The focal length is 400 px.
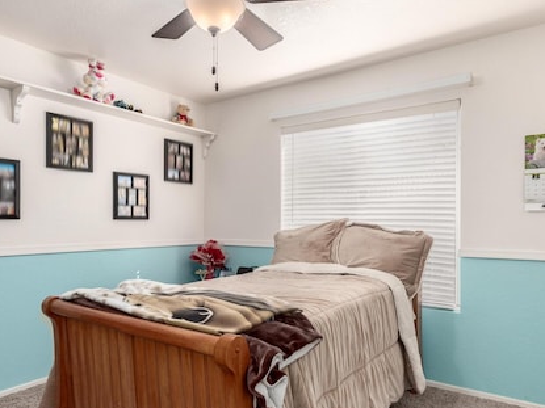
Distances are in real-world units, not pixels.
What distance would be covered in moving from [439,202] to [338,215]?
81 centimetres

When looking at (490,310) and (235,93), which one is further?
(235,93)

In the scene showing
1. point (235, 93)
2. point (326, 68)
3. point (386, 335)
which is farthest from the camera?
point (235, 93)

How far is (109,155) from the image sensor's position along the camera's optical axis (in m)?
3.35

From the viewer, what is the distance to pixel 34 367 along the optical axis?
280 cm

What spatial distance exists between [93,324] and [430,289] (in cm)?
233

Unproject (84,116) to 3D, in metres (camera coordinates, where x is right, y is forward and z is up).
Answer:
(-1.50, 3.18, 0.69)

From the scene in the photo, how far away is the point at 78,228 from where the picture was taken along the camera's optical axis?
311 centimetres

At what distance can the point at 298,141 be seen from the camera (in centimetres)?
366

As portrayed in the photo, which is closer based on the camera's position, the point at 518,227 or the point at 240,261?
the point at 518,227

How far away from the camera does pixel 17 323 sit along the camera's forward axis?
2712mm

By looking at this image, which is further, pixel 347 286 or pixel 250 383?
pixel 347 286

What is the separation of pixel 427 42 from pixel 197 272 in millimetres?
2792

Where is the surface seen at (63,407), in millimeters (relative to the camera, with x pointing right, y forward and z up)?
(-923, 1694, -900)

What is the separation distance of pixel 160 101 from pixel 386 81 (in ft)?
6.83

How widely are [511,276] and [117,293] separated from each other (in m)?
2.43

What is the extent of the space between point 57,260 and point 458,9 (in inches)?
126

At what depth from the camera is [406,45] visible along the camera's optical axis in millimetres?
2893

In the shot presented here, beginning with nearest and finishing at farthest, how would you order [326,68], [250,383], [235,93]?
[250,383], [326,68], [235,93]

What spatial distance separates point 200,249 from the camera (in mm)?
3861

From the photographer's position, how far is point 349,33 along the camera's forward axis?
2.69m

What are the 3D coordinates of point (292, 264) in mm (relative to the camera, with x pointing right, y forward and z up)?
(138, 2788, -430)

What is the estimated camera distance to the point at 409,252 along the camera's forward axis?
256 cm
